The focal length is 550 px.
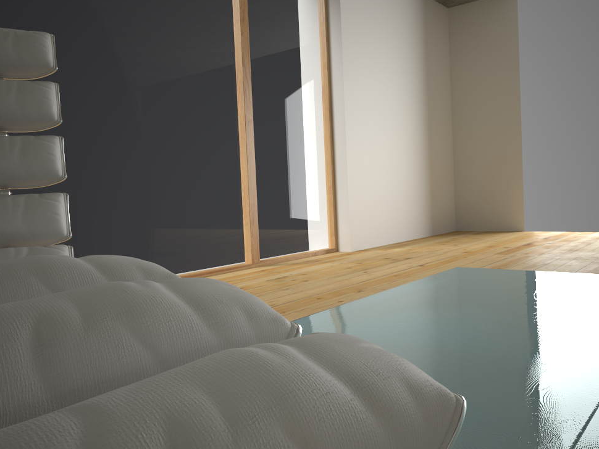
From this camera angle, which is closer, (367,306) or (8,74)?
(8,74)

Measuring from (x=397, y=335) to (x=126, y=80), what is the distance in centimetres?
208

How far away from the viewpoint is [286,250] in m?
4.05

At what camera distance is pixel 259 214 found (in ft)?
12.5

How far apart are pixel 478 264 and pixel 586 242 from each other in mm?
1552

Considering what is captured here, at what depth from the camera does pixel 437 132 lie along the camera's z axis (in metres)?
5.71

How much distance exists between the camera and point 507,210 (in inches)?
224

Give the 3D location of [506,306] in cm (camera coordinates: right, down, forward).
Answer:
(82, 33, 219)

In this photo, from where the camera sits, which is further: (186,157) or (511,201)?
(511,201)

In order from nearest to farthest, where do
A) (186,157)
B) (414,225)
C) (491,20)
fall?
(186,157) → (414,225) → (491,20)

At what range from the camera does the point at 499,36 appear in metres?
5.61

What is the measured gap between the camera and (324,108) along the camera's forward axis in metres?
4.41

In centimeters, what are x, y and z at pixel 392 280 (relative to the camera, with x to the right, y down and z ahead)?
(50, 30, 294)

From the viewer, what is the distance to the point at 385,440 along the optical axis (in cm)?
31

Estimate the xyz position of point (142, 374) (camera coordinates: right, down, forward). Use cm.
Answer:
(-11, 10, 38)

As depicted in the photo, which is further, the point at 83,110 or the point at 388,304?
the point at 83,110

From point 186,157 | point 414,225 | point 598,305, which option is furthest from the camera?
point 414,225

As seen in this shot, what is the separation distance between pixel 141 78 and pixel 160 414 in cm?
307

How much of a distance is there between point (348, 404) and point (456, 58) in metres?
6.16

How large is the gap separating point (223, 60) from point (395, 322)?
7.42ft

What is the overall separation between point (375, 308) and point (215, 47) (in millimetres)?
2104

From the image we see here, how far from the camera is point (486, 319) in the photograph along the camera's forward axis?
78.4 inches

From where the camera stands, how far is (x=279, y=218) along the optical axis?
3979 millimetres
